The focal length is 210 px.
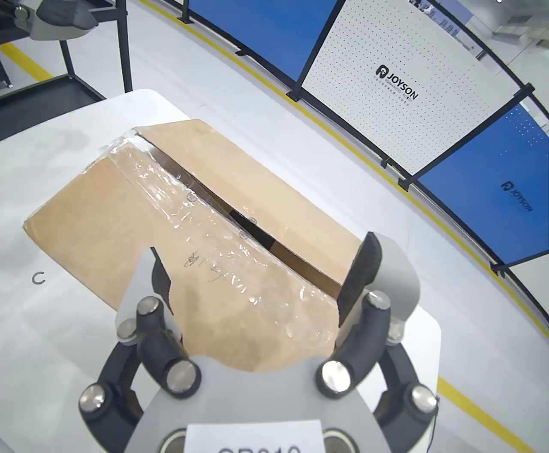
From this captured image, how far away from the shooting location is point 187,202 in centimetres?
20.9

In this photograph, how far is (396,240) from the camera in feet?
5.33

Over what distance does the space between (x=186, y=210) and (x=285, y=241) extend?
10.4 centimetres

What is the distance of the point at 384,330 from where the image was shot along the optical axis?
0.07 meters

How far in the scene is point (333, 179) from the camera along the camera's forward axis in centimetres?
167.7

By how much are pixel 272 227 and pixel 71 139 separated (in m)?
0.46

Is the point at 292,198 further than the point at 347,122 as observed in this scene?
No

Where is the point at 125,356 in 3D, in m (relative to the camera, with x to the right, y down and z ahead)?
(-0.052, 0.048, 0.075)

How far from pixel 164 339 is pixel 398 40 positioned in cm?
238.9

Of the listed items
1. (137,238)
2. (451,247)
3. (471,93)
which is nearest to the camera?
(137,238)

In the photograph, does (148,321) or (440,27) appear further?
(440,27)

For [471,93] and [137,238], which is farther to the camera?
[471,93]

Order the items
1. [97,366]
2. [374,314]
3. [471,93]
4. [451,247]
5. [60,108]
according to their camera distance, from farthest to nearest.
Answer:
[451,247], [471,93], [60,108], [97,366], [374,314]

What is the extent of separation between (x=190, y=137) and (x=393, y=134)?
7.656 ft

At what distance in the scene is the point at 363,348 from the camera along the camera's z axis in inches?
2.48

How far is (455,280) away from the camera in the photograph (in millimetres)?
1709

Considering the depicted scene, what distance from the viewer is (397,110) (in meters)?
1.82

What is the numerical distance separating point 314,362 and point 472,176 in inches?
106.02

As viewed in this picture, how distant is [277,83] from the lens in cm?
214.8

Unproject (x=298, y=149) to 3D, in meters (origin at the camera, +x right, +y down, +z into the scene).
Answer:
(0.263, -0.639, 1.702)

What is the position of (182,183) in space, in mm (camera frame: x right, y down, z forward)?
(-88, -45, 217)

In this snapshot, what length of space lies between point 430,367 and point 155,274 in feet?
2.03

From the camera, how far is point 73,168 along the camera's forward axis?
1.180ft
